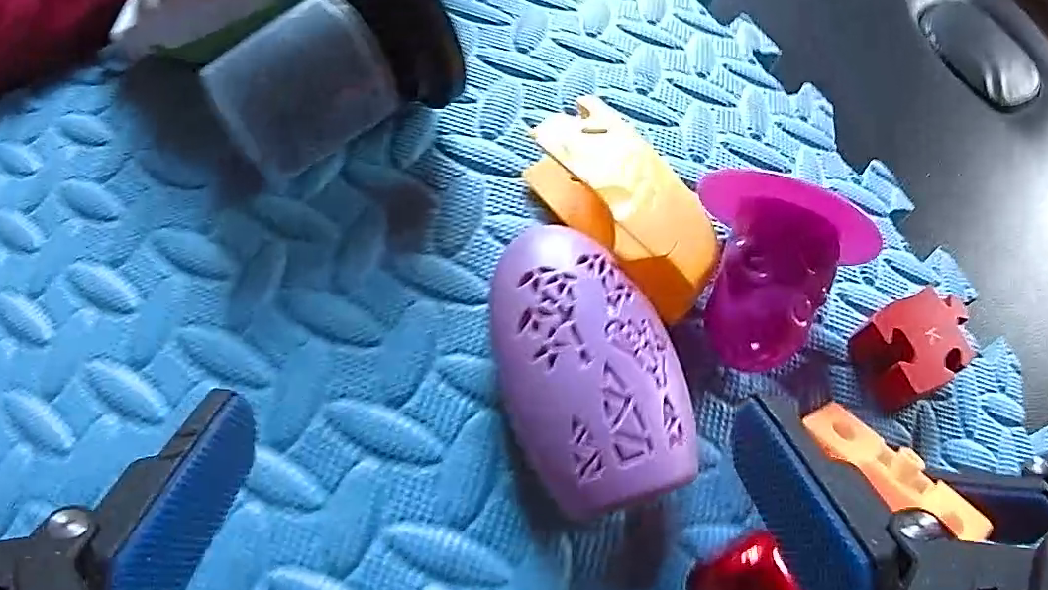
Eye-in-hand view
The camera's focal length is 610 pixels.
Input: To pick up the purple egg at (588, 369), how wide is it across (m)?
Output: 0.041 meters
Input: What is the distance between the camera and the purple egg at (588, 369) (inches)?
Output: 5.0 inches
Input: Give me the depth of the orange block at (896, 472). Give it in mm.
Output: 112 millimeters
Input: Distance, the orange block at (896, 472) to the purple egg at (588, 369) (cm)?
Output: 8.2 centimeters
